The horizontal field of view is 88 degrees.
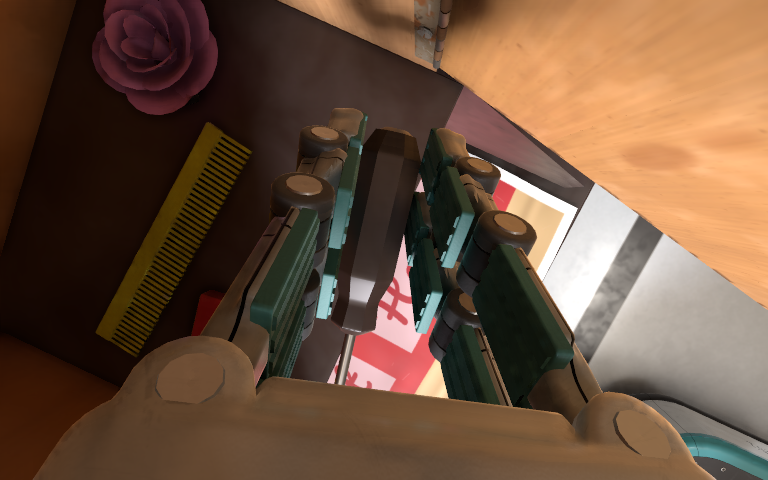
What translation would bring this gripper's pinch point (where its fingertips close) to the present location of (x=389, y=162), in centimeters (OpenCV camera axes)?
(0.1, -1.5, 0.8)

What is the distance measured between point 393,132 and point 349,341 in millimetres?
92

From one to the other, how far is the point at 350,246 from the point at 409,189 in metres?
0.033

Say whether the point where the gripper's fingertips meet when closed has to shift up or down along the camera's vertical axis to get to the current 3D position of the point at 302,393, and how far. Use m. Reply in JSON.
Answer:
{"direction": "down", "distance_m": 0.036}

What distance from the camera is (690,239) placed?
215 millimetres

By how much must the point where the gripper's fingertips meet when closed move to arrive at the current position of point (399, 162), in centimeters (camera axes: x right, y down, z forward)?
(0.5, -1.5, 0.8)

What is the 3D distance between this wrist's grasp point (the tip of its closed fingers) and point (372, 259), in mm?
28

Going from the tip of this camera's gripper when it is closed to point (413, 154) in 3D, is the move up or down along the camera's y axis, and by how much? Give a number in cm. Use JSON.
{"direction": "up", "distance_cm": 1.9}

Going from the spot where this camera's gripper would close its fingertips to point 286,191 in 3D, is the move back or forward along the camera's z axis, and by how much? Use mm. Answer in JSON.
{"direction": "back", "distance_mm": 58}

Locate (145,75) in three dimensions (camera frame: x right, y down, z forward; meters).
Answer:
(-0.142, -0.098, 0.239)

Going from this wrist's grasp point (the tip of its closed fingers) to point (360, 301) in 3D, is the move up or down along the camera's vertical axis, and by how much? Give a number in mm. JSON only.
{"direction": "down", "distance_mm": 41}

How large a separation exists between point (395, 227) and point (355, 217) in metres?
0.017

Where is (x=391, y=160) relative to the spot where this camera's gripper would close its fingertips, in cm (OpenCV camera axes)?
(0.2, -1.6, 0.8)

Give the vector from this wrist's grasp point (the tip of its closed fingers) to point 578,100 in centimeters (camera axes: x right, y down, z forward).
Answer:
(7.4, -3.9, 0.7)

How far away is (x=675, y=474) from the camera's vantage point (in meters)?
0.052

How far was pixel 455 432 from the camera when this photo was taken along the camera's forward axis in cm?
5.2

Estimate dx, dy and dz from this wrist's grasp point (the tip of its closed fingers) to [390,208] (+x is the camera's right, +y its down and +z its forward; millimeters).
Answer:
(2, 2, 11)

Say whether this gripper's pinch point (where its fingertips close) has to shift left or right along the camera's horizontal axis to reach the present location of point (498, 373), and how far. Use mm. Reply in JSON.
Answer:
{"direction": "right", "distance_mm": 29}

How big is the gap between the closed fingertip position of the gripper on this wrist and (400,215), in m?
0.017

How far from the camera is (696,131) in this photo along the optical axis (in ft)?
0.401
